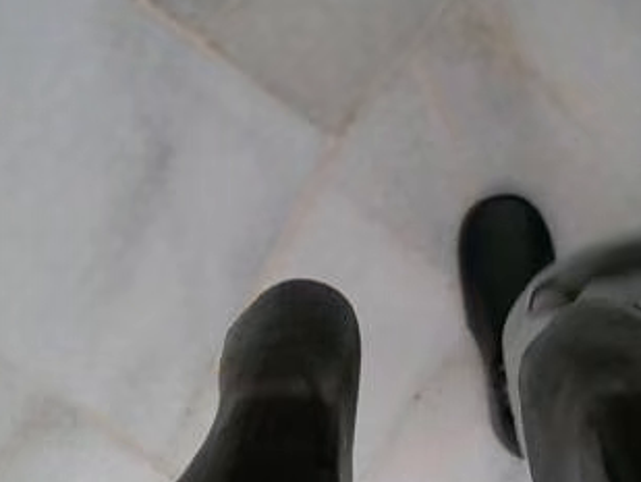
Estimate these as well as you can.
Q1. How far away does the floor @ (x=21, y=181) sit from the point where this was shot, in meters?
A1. 0.641 m.

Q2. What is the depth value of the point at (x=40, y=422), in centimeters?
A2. 65.9 cm.

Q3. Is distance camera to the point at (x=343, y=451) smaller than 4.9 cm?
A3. No.

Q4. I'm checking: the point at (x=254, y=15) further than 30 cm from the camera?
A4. Yes.

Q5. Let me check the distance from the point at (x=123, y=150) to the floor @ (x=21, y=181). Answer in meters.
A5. 0.080 m.

